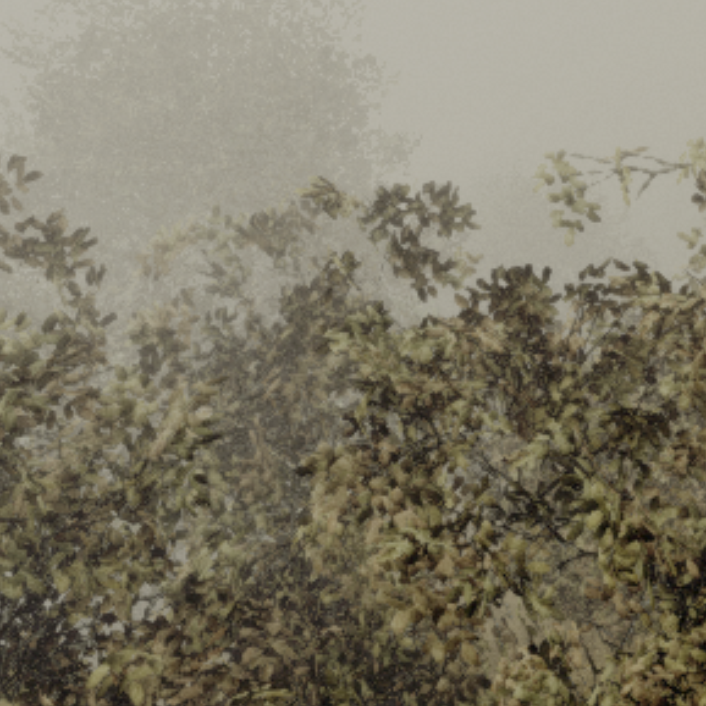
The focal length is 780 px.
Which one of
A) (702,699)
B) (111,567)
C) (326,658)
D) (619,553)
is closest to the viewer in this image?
(619,553)

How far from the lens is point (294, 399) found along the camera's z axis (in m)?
7.75

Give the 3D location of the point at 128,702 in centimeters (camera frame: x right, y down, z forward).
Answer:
(-149, 237, 666)

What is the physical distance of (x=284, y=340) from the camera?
27.5 feet

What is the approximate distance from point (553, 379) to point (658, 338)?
0.92 meters

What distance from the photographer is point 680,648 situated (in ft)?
15.2

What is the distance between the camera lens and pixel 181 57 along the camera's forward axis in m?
19.7

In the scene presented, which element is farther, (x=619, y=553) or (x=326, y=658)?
(x=326, y=658)

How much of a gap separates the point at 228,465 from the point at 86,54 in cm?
1235

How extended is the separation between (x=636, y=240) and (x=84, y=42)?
92.2 ft

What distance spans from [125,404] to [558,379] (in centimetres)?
307

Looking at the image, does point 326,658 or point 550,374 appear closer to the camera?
point 550,374

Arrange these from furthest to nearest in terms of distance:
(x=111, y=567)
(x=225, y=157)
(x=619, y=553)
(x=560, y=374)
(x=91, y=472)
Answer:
(x=225, y=157) > (x=91, y=472) > (x=111, y=567) > (x=560, y=374) > (x=619, y=553)

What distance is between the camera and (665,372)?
9888 millimetres

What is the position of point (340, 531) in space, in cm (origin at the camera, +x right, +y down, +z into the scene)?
(-2, 122, 621)

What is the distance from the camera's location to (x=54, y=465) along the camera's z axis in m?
6.71

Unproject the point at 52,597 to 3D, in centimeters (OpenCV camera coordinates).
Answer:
(-214, 170, 693)

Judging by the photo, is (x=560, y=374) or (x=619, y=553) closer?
(x=619, y=553)

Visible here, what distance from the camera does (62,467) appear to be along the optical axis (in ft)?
20.4

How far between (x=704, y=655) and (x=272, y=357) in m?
4.58

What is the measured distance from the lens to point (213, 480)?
8215 millimetres

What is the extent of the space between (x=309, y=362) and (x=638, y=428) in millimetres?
3947

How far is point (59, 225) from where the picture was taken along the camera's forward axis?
21.6ft
